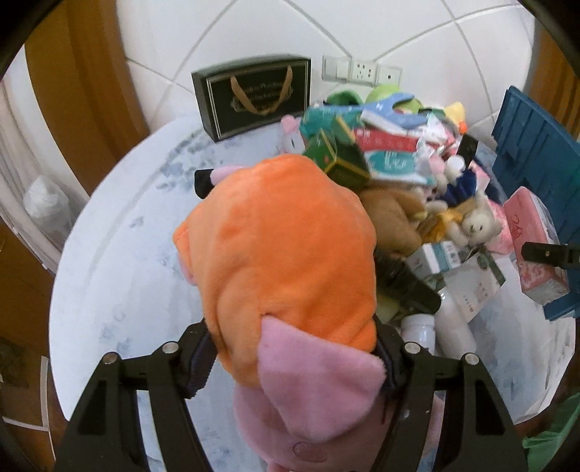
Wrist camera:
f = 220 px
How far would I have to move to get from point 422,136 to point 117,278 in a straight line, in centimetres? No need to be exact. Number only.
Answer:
56
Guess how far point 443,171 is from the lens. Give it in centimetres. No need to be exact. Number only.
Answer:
23
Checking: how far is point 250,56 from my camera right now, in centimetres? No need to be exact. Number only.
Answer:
47
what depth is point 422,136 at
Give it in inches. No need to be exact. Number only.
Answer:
12
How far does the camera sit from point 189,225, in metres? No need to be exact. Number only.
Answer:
0.11
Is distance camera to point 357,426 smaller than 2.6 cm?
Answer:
Nope.
